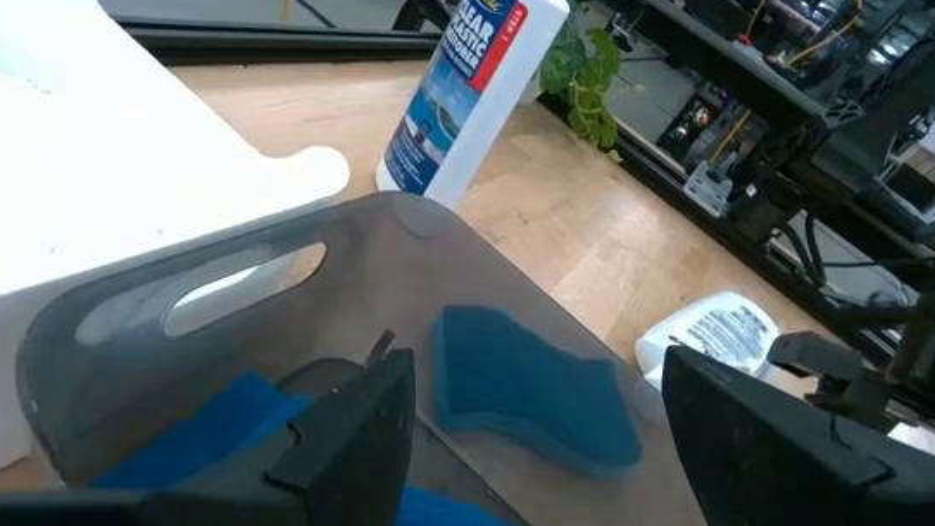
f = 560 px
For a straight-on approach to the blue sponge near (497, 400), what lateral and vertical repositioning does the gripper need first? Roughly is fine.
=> Left by 0 centimeters, down by 8 centimeters.
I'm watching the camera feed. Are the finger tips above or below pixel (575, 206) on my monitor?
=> Below.
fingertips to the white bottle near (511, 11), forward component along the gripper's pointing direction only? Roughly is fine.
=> 19 centimeters.
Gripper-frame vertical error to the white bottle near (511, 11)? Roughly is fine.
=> Up by 8 centimeters.
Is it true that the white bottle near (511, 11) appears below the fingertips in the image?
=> No.
